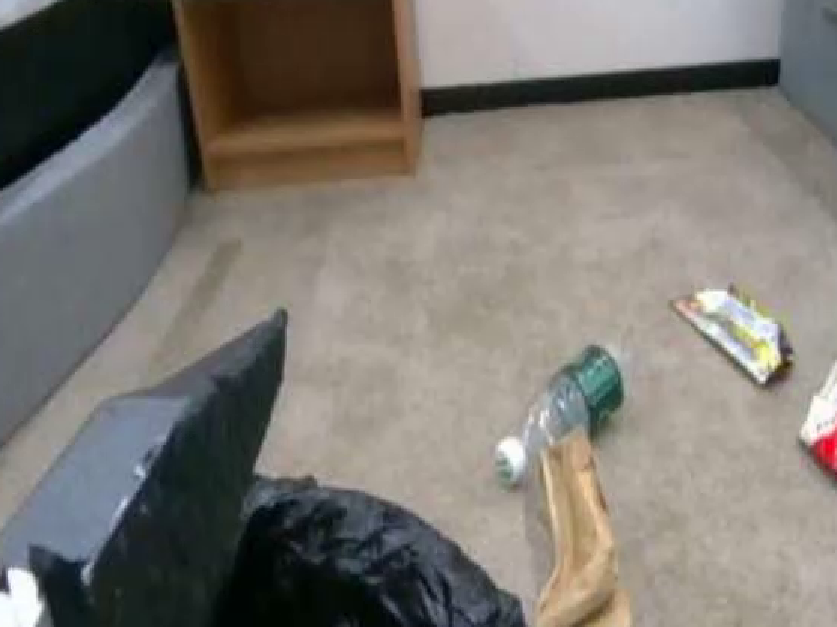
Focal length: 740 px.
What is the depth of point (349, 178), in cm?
141.9
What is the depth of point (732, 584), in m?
0.638
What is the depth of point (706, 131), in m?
1.507
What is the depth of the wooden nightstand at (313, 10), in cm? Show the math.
True span ≈ 41.7 cm
Edge pixels: (176, 23), (411, 2)
Span in the image = √((411 − 176)² + (23 − 2)²) = 236 px
Depth = focal length × true span ÷ span in the image = 740 × 41.7 ÷ 236 = 130.8 cm
